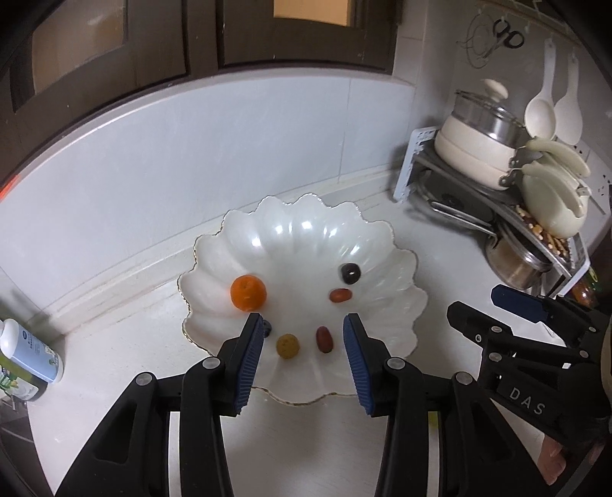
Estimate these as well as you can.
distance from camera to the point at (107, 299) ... 268 mm
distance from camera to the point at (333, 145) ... 353 mm
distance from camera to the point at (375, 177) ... 452 mm
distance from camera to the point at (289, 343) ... 246 mm
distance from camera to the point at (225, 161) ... 273 mm
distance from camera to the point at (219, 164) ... 271 mm
